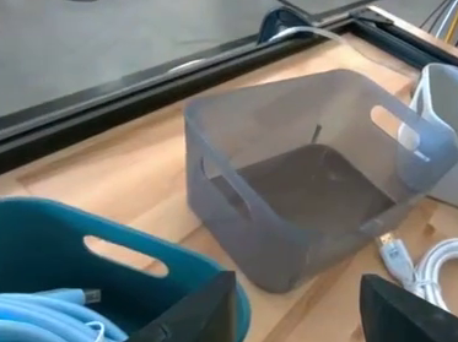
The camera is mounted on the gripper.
Which is closer to the manipulator's fingertips, the grey bin at column 310, row 180 or the blue bin at column 50, row 261? Format: JSON -> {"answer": "blue bin"}
